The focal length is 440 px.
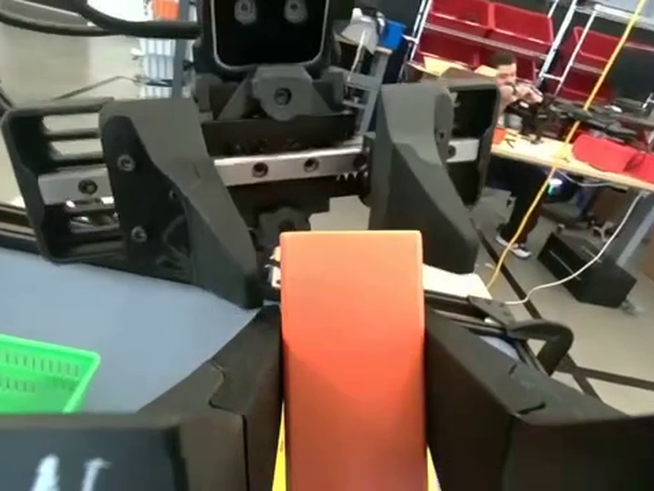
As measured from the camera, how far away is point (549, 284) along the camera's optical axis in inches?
109.60

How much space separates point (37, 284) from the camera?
0.470 m

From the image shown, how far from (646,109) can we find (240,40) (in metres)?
4.419

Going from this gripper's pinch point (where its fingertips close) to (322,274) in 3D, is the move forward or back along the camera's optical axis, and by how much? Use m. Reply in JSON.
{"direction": "back", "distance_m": 0.018}

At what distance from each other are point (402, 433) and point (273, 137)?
0.394 ft

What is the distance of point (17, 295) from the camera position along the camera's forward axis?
448 mm

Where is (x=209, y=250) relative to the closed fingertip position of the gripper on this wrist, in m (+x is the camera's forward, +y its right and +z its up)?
(0.009, -0.036, 0.018)

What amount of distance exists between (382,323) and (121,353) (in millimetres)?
401

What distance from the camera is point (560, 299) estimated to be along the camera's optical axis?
265.7cm

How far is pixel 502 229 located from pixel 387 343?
3.247m

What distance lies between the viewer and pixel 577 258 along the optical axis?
284.5cm

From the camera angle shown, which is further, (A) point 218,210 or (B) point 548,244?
(B) point 548,244

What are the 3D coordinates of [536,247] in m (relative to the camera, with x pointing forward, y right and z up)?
(3.205, 1.471, -0.015)

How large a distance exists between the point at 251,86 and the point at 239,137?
0.020 meters

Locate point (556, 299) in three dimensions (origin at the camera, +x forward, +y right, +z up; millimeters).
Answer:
(2643, 1332, -314)

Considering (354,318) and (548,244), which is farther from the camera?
(548,244)

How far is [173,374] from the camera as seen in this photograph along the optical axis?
413 mm

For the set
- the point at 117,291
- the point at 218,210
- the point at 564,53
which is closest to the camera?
the point at 218,210

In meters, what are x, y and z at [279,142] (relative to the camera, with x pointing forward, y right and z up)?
(0.173, -0.019, 0.040)

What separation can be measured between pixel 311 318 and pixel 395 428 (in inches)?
1.10

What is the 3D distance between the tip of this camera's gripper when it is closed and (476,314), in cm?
55.2

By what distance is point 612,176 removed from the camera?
2271mm

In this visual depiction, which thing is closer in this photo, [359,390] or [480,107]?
[359,390]

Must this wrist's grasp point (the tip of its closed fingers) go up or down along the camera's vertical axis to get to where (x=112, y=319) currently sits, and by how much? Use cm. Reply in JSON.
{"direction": "down", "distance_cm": 5.9}

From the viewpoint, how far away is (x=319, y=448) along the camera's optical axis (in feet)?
0.292

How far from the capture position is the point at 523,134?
2669mm

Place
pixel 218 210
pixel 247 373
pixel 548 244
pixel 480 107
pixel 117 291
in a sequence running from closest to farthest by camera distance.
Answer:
pixel 247 373
pixel 218 210
pixel 480 107
pixel 117 291
pixel 548 244
